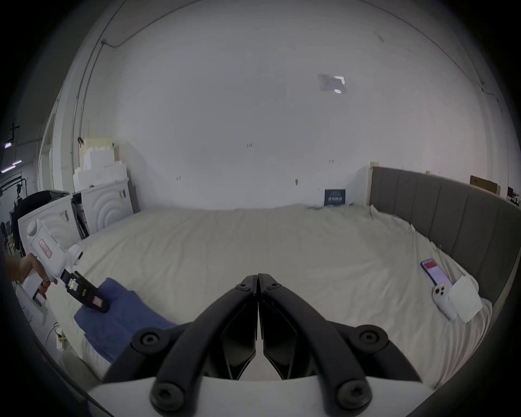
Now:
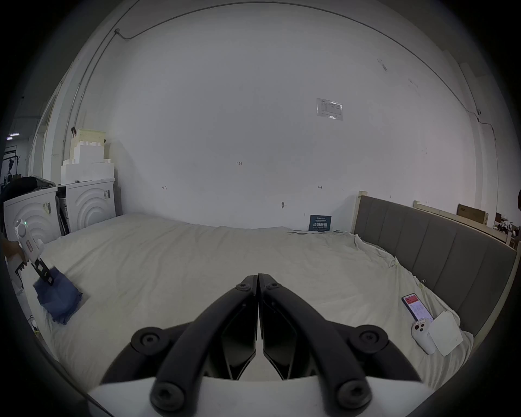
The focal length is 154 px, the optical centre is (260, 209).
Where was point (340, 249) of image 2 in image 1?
[356, 220]
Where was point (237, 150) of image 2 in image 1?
[245, 133]
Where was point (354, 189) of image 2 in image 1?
[365, 160]
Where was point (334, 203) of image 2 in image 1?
[347, 176]
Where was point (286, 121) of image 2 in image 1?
[290, 100]
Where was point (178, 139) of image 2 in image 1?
[186, 130]
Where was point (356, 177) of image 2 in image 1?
[366, 149]
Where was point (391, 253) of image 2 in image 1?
[407, 220]
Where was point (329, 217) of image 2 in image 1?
[343, 191]
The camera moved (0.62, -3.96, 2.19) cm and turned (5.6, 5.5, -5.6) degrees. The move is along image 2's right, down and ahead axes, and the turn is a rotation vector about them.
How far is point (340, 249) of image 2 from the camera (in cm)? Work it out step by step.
In image 1: (356, 220)
Lens distortion: too large to triangulate
Estimated depth ≈ 74.7 cm
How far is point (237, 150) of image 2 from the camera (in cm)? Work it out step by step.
In image 1: (245, 133)
Lens distortion: too large to triangulate
Estimated depth ≈ 105.3 cm
